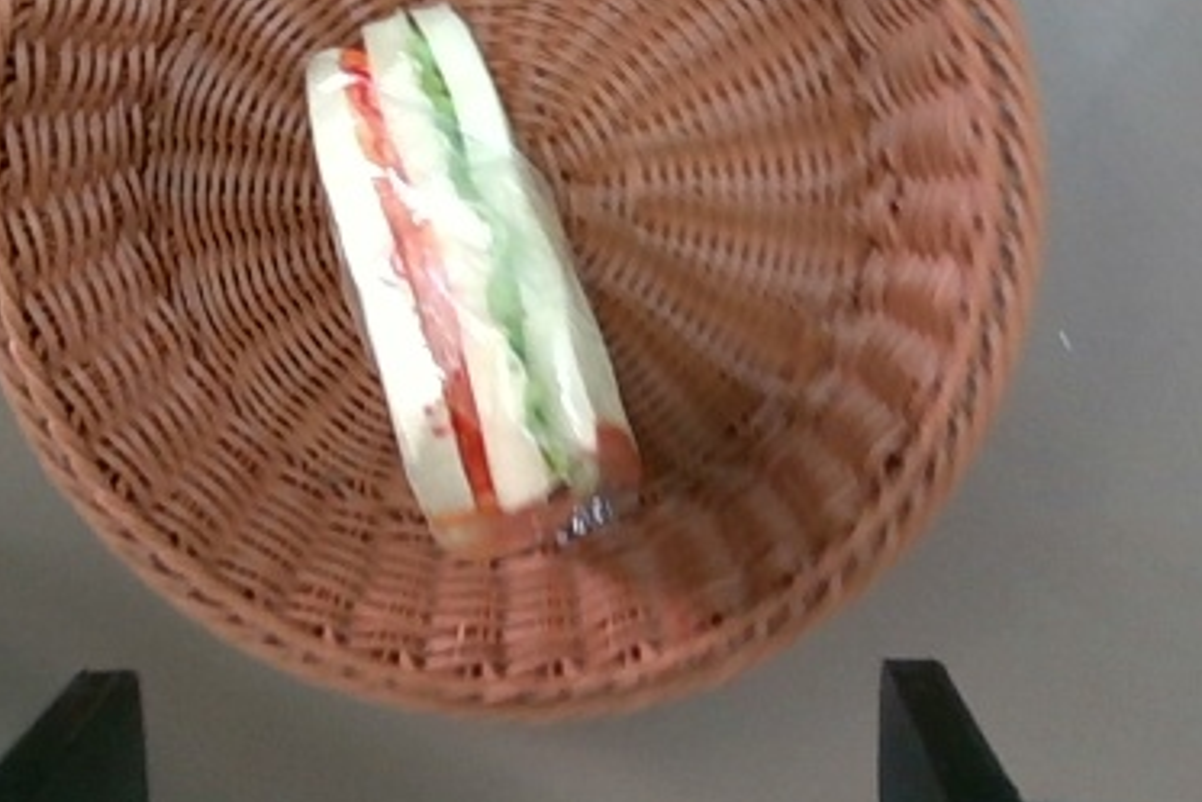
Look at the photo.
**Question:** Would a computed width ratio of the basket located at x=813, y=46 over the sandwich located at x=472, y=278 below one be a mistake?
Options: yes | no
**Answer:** yes

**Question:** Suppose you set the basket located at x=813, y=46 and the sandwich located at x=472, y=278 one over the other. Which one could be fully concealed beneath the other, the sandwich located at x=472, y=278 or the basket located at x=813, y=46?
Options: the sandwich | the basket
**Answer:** the sandwich

